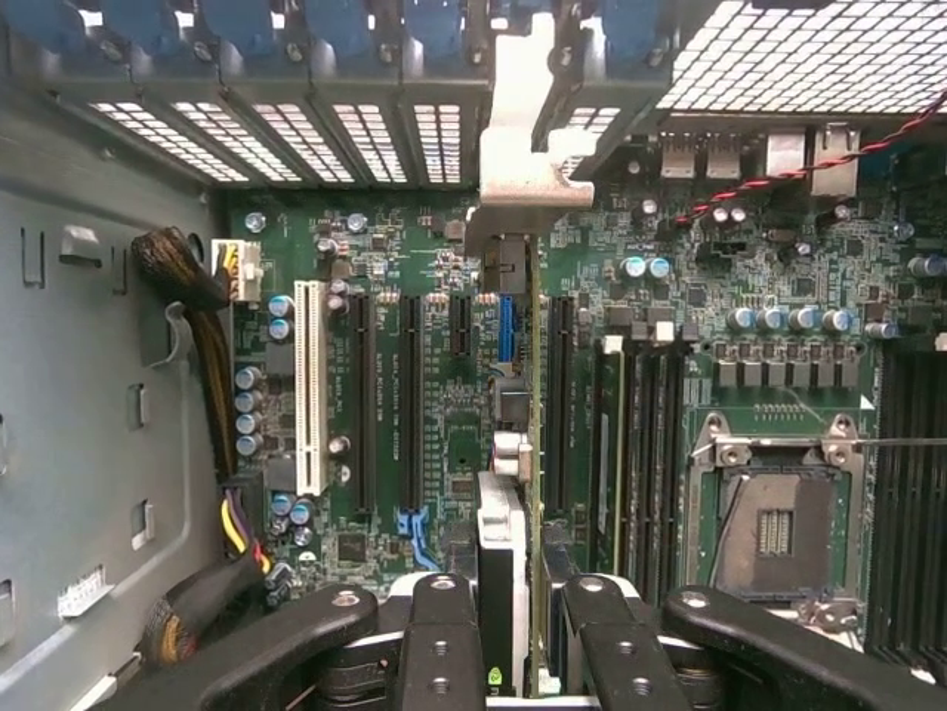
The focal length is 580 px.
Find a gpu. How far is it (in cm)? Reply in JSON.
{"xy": [500, 539], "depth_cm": 13.1}
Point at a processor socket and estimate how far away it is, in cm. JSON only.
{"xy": [779, 528], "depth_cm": 25.0}
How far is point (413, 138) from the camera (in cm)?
17.1
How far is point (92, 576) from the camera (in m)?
0.163
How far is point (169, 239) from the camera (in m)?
0.174
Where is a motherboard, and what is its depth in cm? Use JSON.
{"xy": [431, 237], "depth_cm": 24.1}
